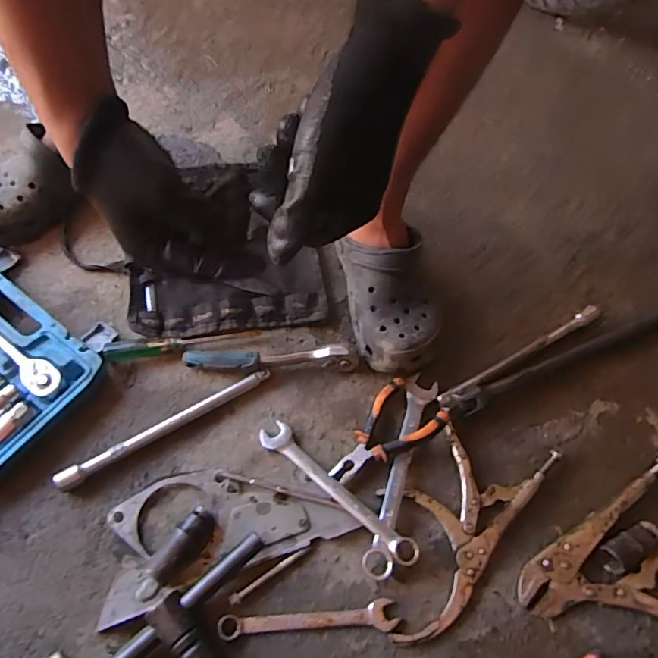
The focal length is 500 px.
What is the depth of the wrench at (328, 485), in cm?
52.2
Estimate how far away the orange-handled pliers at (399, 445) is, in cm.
53.5
